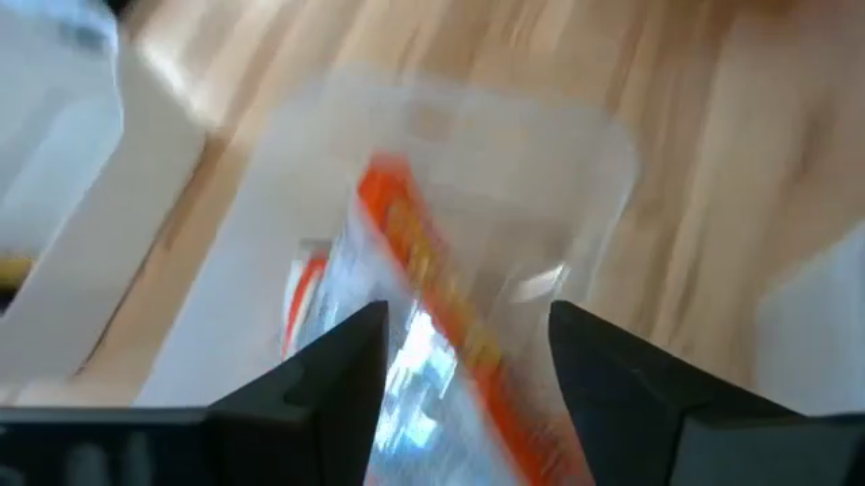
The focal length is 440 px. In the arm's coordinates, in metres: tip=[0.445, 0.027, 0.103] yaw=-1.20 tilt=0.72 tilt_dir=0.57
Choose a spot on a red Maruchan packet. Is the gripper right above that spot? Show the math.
Red Maruchan packet: pixel (453, 324)
Where the gripper would land: (481, 334)
Error right in the image ≈ -0.007 m
Error up in the image ≈ 0.003 m
Image right, in the arm's axes = (cos(yaw), sin(yaw)) = (cos(-1.20), sin(-1.20)) = (0.362, -0.932)
Image up, in the arm's axes = (-sin(yaw), cos(yaw)) = (0.932, 0.362)
Move = error right * image right + error up * image up = -0.007 * (0.362, -0.932) + 0.003 * (0.932, 0.362) = (0.000, 0.008) m
Target = tip + move = (0.445, 0.027) + (0.000, 0.008) = (0.445, 0.035) m
Distance to move = sqrt(0.000^2 + 0.008^2) = 0.008 m
Lined up (within 0.02 m)? 0.008 < 0.02, so yes
